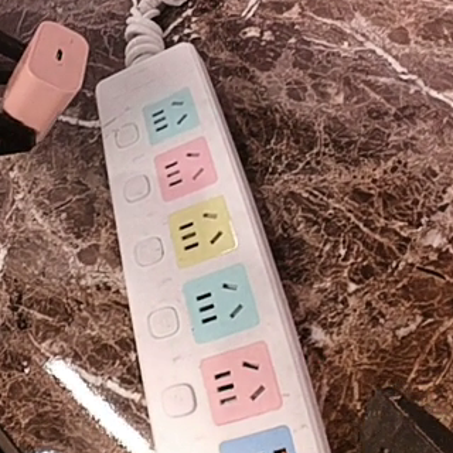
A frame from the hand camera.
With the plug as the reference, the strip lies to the right in the picture.
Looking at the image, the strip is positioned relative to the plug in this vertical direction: down.
